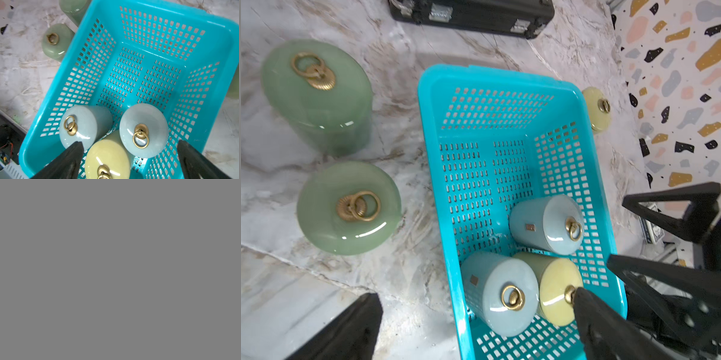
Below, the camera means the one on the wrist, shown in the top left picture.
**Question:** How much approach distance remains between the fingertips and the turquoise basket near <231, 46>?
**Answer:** 8.8 cm

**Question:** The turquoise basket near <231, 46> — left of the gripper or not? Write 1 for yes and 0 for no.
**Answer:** 0

